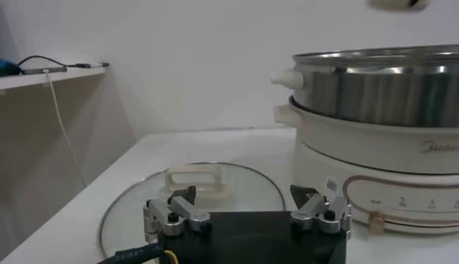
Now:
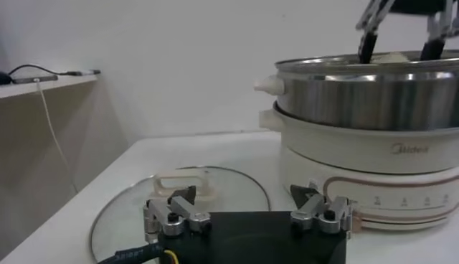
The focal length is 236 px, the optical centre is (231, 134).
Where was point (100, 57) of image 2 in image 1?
[109, 49]
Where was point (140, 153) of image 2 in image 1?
[148, 148]
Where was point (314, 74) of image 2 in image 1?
[335, 66]
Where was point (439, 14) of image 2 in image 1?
out of view
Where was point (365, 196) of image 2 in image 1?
[388, 197]
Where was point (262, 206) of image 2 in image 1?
[276, 205]
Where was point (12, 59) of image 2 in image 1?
[21, 50]
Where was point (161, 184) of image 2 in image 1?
[172, 179]
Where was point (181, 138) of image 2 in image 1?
[190, 132]
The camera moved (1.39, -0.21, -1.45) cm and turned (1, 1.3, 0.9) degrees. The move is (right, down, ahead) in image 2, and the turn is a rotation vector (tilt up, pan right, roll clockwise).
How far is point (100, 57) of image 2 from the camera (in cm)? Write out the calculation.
In image 1: (109, 49)
Lens distortion: small
Without the rotation = (109, 49) rotated by (-1, -1.3, -0.9) degrees = (102, 55)
Parallax in x = 102 - 100 = 2 px, too small to triangulate
Depth ~ 69.8 cm
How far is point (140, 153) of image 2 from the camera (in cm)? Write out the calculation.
In image 1: (148, 148)
Lens distortion: small
Without the rotation = (148, 148) rotated by (-1, -1.3, -0.9) degrees = (142, 154)
Parallax in x = 142 - 140 = 2 px, too small to triangulate
Depth ~ 64.3 cm
